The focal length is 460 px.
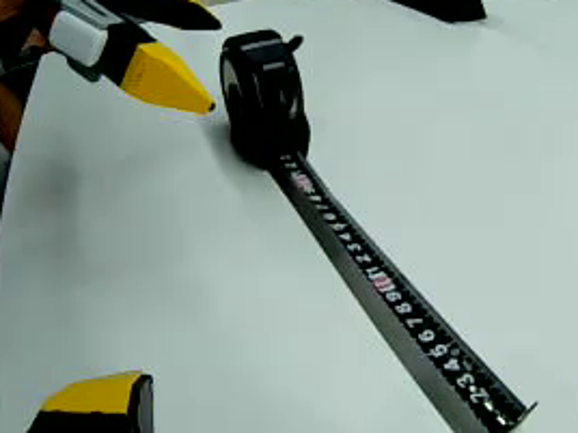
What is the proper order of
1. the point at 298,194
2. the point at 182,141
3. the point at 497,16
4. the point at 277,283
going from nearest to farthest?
the point at 277,283 → the point at 298,194 → the point at 182,141 → the point at 497,16

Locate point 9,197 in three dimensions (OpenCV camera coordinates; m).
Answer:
(-0.238, -0.008, 0.335)

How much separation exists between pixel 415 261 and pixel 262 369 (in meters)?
0.107

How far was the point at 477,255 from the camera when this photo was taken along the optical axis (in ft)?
0.834

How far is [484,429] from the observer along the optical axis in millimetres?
166

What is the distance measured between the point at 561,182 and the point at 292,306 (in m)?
0.217

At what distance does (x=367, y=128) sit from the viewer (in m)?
0.361

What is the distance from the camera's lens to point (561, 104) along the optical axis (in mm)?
372

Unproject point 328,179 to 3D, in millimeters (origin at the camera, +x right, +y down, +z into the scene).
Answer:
(28, -25, 318)

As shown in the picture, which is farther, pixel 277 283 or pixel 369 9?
pixel 369 9

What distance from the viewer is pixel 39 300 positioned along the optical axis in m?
0.254

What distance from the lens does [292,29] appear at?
54.2 centimetres

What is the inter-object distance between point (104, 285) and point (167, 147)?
143 mm

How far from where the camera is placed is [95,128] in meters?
0.401

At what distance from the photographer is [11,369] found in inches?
8.59

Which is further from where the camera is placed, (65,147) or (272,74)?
(65,147)

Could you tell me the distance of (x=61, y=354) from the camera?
226mm

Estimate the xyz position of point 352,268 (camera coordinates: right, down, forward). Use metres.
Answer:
(0.034, 0.028, 0.244)

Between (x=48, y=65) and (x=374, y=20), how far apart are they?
1.472 feet

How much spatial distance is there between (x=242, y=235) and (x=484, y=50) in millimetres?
371

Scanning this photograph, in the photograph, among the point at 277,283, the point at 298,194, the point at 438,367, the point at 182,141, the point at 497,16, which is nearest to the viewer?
the point at 438,367

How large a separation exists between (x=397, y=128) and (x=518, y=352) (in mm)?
212

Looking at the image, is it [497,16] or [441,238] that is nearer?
[441,238]
